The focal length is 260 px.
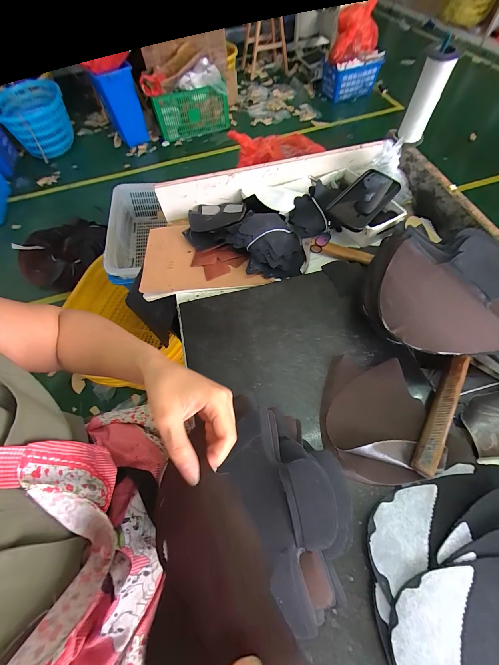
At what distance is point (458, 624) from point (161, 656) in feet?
0.898

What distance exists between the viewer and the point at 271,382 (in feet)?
1.293

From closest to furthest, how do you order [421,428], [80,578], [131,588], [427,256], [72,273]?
[80,578] < [131,588] < [421,428] < [427,256] < [72,273]

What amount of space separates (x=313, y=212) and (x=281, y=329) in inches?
10.18

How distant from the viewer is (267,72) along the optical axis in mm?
1611

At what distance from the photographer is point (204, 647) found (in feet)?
0.544

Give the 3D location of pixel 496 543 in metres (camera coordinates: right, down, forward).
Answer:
(0.252, 0.215, 0.267)

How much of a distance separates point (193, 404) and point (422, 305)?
0.319 metres

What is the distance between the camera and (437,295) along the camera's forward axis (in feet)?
1.159

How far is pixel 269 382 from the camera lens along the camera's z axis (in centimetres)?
39.4

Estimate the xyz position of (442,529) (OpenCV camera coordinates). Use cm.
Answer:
(21.1, 21.6, 28.7)

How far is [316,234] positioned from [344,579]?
1.702 feet

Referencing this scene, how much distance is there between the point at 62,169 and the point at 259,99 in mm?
1613

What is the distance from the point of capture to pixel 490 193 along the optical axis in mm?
1398

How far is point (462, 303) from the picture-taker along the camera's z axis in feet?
1.146

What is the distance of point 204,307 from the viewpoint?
1.542ft

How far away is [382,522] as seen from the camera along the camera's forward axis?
29.8cm

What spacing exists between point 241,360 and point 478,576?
1.137 ft

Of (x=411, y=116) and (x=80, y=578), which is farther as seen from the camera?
(x=411, y=116)

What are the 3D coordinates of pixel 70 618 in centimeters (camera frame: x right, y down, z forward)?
(-13.0, 20.8, 19.0)

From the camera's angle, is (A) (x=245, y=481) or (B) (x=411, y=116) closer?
(A) (x=245, y=481)

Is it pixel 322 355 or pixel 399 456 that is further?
pixel 322 355

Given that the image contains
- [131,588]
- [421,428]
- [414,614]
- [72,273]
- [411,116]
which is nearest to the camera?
[414,614]
